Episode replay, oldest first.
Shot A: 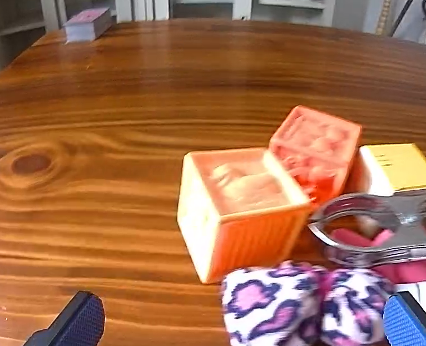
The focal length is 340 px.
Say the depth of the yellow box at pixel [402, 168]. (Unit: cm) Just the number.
19.4

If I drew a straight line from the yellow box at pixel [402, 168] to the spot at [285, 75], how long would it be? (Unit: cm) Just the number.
24.7

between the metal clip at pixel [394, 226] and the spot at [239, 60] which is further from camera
spot at [239, 60]

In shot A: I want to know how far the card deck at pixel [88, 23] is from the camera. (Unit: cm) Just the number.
51.5

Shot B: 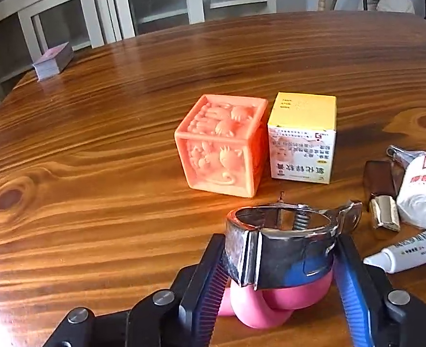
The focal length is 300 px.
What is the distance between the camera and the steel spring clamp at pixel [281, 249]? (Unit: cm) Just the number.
9.5

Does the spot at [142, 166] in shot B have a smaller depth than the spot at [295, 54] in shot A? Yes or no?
Yes

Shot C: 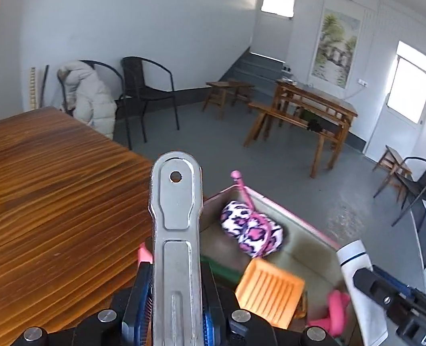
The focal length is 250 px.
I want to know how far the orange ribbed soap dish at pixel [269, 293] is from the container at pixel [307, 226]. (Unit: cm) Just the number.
12.8

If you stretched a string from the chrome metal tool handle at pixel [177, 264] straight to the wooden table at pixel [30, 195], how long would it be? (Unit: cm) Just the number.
33.4

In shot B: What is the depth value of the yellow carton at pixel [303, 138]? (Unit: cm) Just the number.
18.1

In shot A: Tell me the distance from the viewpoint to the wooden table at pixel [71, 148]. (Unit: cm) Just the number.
29.7

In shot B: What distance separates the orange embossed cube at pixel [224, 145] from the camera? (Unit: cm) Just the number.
18.9

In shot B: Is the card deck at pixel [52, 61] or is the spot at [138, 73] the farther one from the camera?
card deck at pixel [52, 61]

